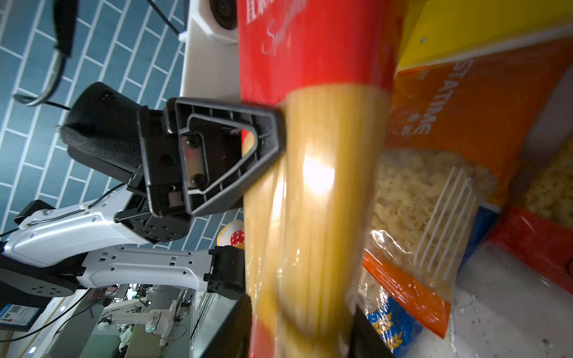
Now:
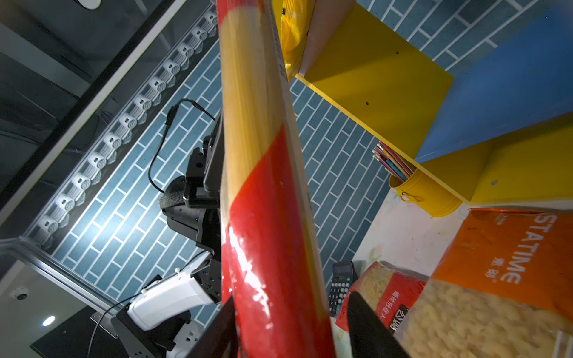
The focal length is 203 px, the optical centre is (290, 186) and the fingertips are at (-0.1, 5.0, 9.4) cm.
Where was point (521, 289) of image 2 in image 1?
[429, 138]
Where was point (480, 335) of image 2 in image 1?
[388, 187]
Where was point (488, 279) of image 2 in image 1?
[403, 135]
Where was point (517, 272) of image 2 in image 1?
[429, 122]
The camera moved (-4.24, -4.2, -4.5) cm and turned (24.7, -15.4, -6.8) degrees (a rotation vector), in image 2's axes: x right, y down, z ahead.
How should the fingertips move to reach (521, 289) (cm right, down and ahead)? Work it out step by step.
Same point in image 1: (429, 138)
Lens distortion: small, but non-square pixels can throw off triangulation
Depth by eye ≈ 19.9 cm
Right of the camera ≈ 22.7 cm
Down from the camera ≈ 9.5 cm
Offset = (right, down, depth) − fingertips = (22.7, 9.5, 19.9) − (-0.1, 5.0, 9.4) = (22.8, 4.5, 10.5) cm
Between the fingers? no
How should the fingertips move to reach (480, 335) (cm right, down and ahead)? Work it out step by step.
Same point in image 1: (388, 187)
Lens distortion: small, but non-square pixels can throw off triangulation
Depth by eye ≈ 20.4 cm
Right of the camera ≈ 19.2 cm
Down from the camera ≈ 14.1 cm
Offset = (right, down, depth) − fingertips = (19.2, 14.1, 20.4) − (-0.1, 5.0, 9.4) = (19.3, 9.1, 11.0) cm
Between the fingers? no
